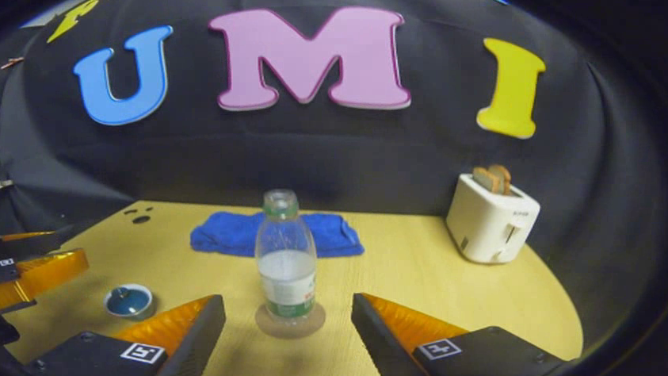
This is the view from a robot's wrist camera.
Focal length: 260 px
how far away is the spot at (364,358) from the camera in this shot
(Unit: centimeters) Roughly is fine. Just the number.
27
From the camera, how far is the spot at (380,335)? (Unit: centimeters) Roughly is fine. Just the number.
10
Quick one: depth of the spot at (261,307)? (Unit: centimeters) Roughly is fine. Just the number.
35
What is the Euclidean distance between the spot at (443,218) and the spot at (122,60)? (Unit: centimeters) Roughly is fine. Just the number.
103
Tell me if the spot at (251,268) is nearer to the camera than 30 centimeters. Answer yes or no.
no
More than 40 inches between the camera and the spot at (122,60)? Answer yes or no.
no
